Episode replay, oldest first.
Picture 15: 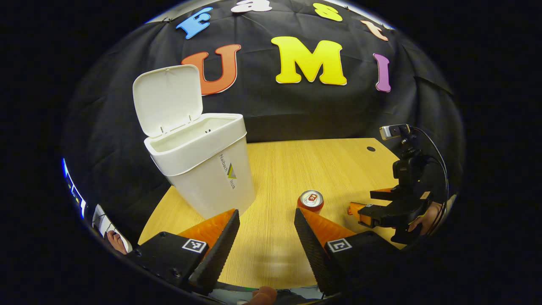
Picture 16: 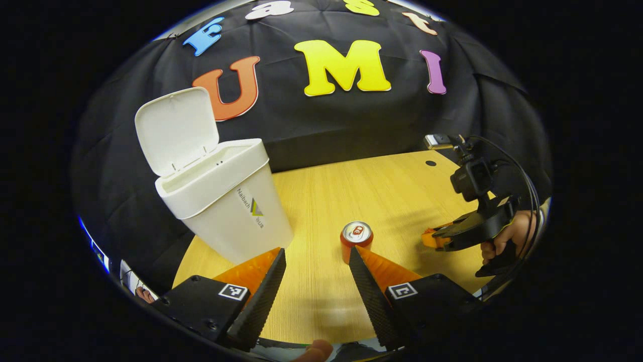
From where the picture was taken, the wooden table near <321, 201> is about 0.501 metres away.
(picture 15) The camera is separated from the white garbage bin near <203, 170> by 0.205 metres.
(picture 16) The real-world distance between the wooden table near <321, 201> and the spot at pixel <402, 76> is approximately 0.642 metres.
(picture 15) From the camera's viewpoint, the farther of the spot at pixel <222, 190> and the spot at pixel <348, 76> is the spot at pixel <348, 76>.
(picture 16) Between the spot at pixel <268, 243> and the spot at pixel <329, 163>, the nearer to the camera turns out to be the spot at pixel <268, 243>.
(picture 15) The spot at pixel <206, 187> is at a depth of 0.221 metres.
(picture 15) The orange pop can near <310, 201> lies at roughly 0.252 metres from the camera.
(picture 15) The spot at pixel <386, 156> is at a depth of 0.495 metres.
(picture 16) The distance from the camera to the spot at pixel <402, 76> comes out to 0.433 metres.
